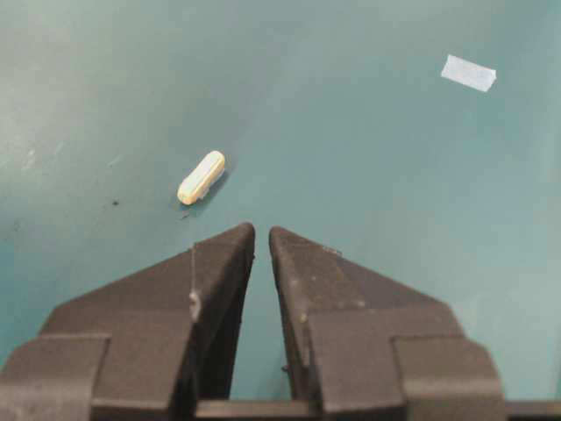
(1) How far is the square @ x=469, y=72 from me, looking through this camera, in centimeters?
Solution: Approximately 29.6cm.
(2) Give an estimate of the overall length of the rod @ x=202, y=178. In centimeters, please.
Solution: Estimated 2.7cm.
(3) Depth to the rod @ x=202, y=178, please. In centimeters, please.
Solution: The camera is 22.4cm from the rod @ x=202, y=178.
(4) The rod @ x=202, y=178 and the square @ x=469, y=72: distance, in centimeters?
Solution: 15.9cm
